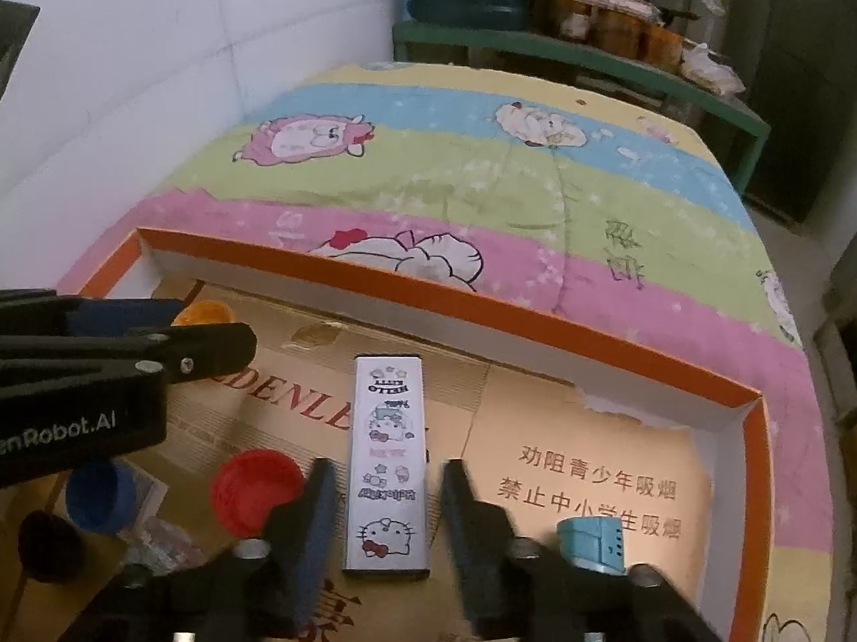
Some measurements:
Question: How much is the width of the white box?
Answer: Around 24 mm, I'd say.

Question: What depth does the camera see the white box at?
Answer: It's about 121 mm away.

